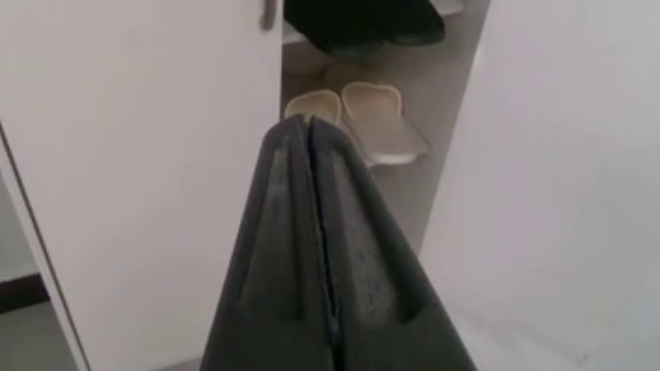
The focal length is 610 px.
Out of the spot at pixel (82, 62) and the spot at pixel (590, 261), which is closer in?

spot at pixel (82, 62)

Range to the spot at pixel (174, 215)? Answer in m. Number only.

0.653

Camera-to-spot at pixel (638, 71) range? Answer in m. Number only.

0.626

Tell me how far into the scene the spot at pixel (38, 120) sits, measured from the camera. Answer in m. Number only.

0.499

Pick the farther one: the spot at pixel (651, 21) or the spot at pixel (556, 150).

spot at pixel (556, 150)

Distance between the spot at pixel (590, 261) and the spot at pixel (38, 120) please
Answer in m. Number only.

0.646

